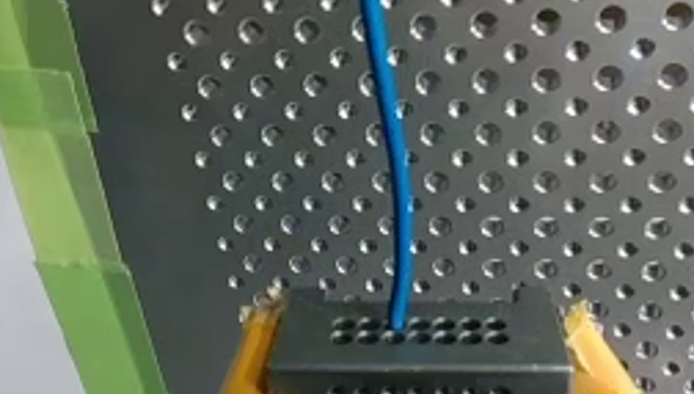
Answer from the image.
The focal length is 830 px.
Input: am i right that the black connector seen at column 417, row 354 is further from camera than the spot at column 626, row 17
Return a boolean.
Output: false
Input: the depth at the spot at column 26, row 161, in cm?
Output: 34.3 centimetres
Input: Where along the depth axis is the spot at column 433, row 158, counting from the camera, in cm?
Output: 30.3 centimetres
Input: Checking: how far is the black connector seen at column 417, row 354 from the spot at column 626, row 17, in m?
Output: 0.185 metres
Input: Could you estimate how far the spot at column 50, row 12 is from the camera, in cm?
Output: 30.3 centimetres
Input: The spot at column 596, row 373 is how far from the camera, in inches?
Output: 4.5 inches
